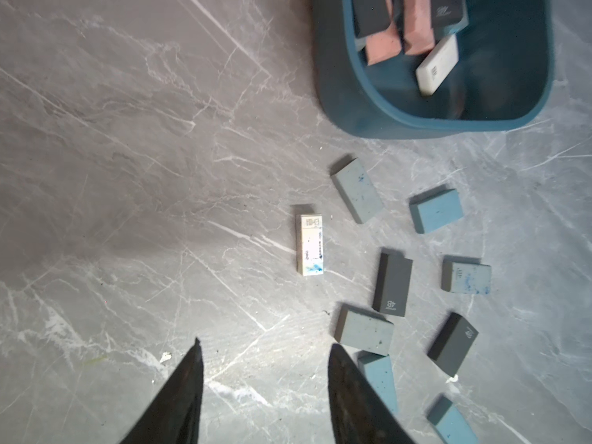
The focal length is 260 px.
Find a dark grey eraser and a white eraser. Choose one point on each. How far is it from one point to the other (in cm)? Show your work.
Dark grey eraser: at (394, 269), depth ≈ 21.4 cm
White eraser: at (436, 67), depth ≈ 21.8 cm
Difference in the image plane ≈ 16.1 cm
Depth difference = 21.8 − 21.4 = 0.4 cm
Total distance = √(difference in the image plane² + depth difference²) = √(16.1² + 0.4²) = 16.1 cm
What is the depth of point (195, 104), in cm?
18.9
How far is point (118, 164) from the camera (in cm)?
17.6
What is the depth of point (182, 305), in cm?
18.3
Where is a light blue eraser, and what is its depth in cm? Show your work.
Location: (439, 210)
Opposite edges: (431, 197), (442, 226)
Size in the image = √((442 − 431)² + (226 − 197)²) = 31 px
Physical size ≈ 2.6 cm
Distance = focal length × physical size / size in the image = 260 × 2.6 / 31 = 21.8 cm
